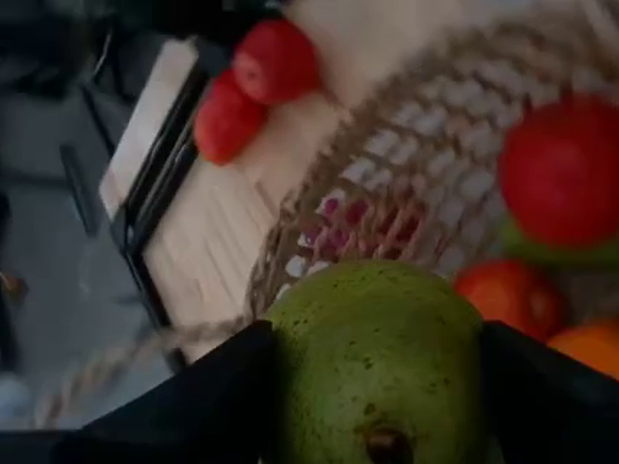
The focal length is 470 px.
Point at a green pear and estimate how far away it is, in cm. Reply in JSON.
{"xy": [374, 386], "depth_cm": 8.1}
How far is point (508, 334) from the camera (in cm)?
9.7
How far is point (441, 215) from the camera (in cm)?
35.1
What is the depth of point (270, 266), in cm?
27.5
